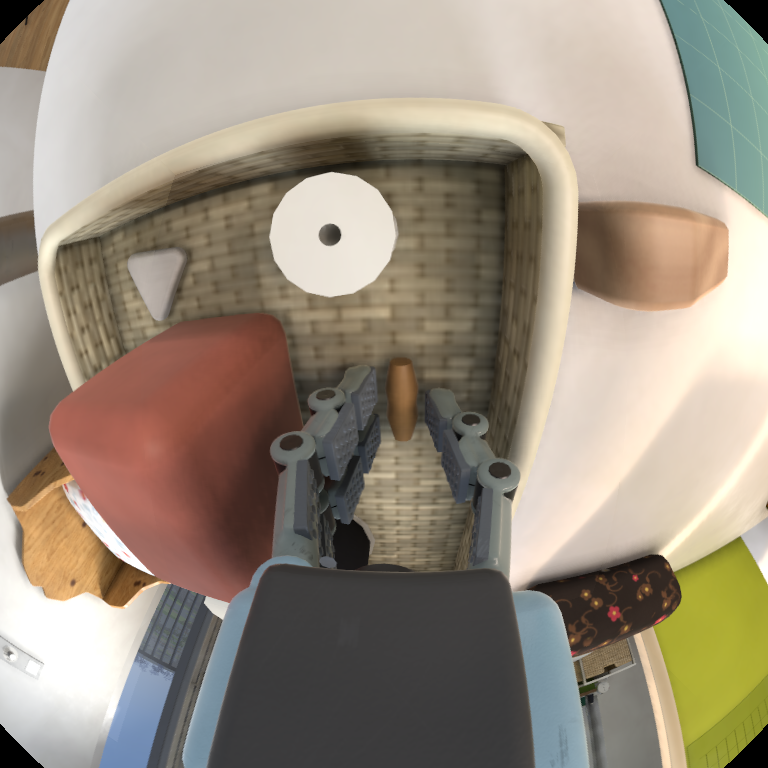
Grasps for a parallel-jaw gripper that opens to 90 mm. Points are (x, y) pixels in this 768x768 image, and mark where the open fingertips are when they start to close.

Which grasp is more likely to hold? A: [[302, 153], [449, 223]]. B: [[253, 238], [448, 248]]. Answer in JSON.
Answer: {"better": "B", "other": "slips"}

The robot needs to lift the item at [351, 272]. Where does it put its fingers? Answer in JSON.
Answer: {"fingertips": [[345, 157], [349, 309]]}

